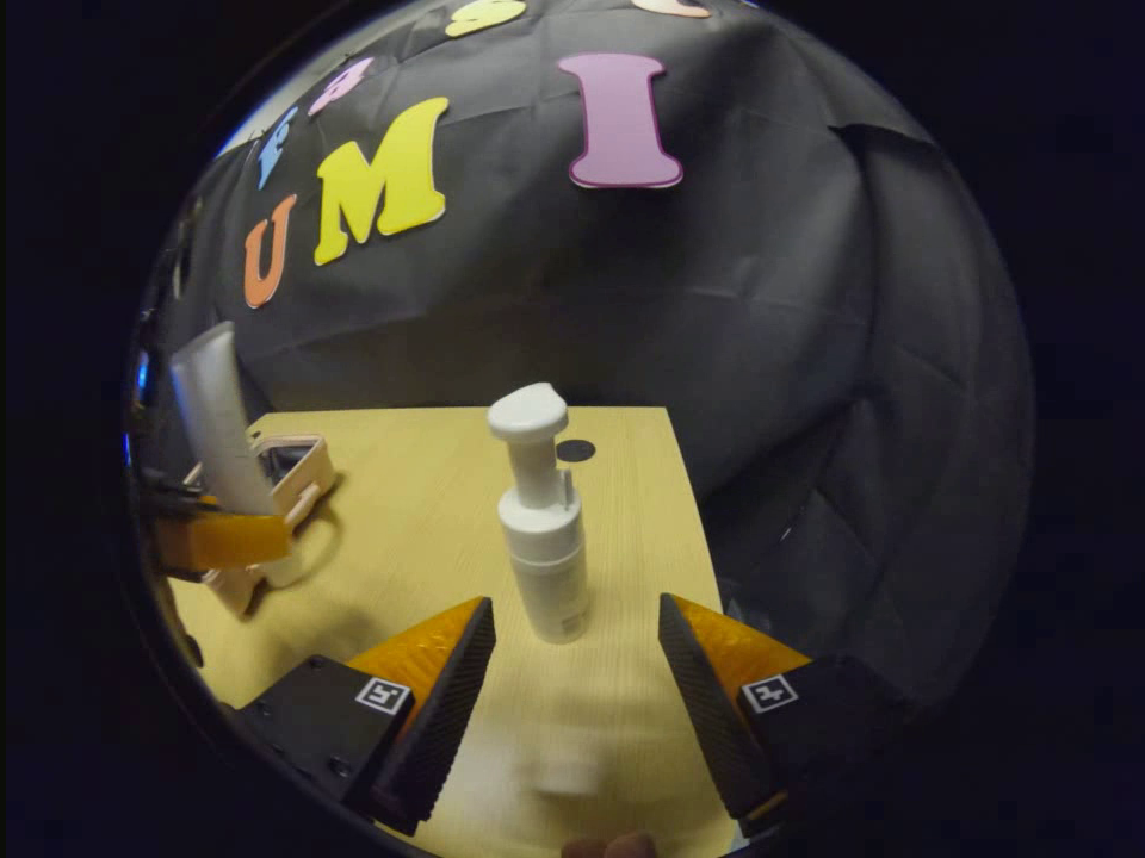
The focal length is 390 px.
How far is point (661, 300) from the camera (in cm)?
58.2
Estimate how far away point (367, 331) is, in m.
0.665
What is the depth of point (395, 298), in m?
0.622
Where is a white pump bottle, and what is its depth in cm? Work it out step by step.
Position in the image: (542, 526)
Opposite edges: (500, 520), (580, 508)
Span in pixels = √((580 − 500)² + (520 − 508)²) = 81 px
Actual span ≈ 4.4 cm
Depth = focal length × actual span / span in pixels = 390 × 4.4 / 81 = 21.2 cm
